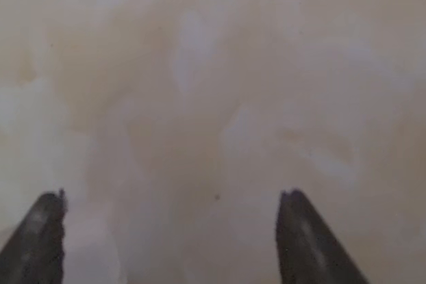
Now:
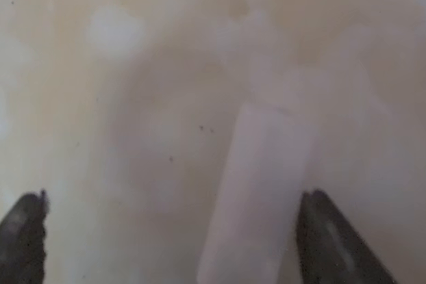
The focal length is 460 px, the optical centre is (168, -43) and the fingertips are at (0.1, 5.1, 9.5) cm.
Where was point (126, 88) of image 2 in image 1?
out of view
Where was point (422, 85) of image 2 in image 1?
[171, 151]
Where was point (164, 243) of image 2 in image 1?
out of view
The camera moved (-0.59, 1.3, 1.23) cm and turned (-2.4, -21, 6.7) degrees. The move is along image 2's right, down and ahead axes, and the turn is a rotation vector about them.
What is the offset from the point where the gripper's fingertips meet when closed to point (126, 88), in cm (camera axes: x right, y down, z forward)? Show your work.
Same point in image 1: out of view, so can't triangulate
Estimated depth ≈ 11.9 cm
Right of the camera ≈ -1.1 cm
Down from the camera ≈ 3.2 cm
Offset = (right, down, depth) - fingertips = (-1.1, 3.2, 11.9) - (0.1, 5.1, 9.5) = (-1.2, -1.9, 2.4) cm
Between the fingers? no
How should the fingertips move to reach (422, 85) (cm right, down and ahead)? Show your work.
Same point in image 1: (171, 151)
Lens distortion: small
Without the rotation = (171, 151) rotated by (2.4, 21, -6.7) degrees = (370, 131)
Parallax in x = 370 - 422 = -52 px
Pixels from centre = 370 - 168 = 202 px
Depth = (focal length × move right - pixels from centre × move ahead) / parallax = (460 × (-0.59) - 202 × 1.23) / (-52) = (-271.4 - 248.46) / (-52) = -519.86 / (-52) = 10.0 cm
Right of the camera ≈ 5.5 cm
Down from the camera ≈ 2.6 cm
Offset = (right, down, depth) - fingertips = (5.5, 2.6, 10.0) - (0.1, 5.1, 9.5) = (5.4, -2.5, 0.5) cm
Between the fingers? no
